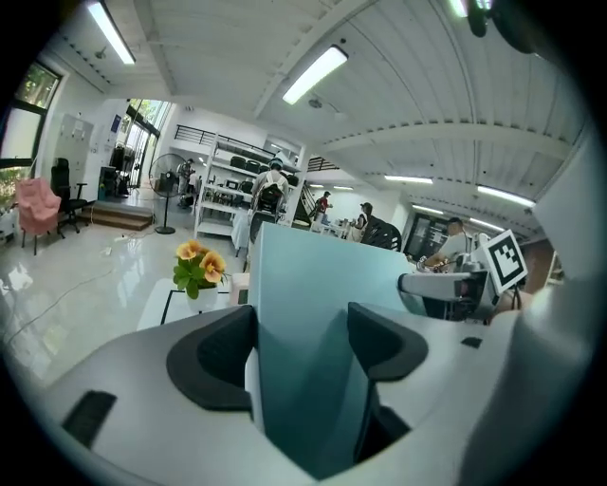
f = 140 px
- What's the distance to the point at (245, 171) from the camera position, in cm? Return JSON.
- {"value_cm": 246.2}
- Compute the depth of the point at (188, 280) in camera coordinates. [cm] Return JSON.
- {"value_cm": 21.4}
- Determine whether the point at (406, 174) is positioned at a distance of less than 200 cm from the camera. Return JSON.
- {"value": false}
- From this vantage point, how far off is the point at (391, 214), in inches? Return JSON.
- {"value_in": 181.2}
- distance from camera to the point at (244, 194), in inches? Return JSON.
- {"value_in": 100.3}
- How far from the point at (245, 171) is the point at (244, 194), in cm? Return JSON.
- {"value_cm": 43.7}
